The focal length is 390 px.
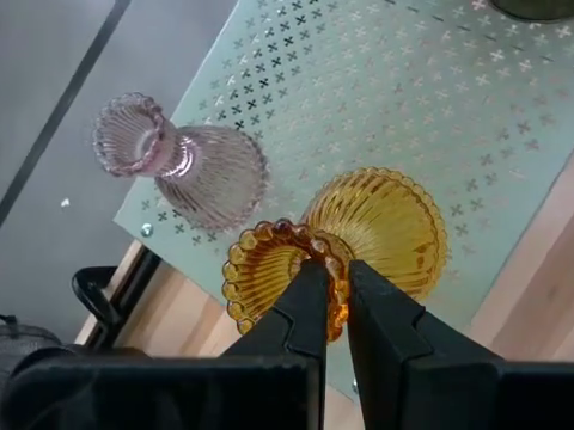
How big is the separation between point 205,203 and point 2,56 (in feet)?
8.00

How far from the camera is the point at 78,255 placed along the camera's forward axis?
164.3 centimetres

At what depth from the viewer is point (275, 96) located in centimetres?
25.1

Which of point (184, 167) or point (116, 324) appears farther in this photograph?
point (116, 324)

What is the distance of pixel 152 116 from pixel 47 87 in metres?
2.11

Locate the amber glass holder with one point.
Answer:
(374, 233)

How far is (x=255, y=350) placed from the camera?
0.06m

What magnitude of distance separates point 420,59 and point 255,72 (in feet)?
0.34

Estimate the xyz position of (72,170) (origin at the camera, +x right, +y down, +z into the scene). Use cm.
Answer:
(-94.7, -19.8, 173.4)

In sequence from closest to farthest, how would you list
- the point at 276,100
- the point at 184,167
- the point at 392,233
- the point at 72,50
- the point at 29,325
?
the point at 392,233 → the point at 184,167 → the point at 276,100 → the point at 29,325 → the point at 72,50

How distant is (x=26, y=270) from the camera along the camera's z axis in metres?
1.72

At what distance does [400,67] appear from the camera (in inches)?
8.95

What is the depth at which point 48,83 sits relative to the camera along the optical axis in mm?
1893

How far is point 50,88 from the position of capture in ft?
6.16

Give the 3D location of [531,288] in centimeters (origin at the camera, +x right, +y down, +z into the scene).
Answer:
(20.8, 6.2, 31.9)

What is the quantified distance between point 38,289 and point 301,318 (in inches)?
77.17

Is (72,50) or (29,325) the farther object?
(72,50)

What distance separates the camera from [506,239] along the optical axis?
0.20 meters
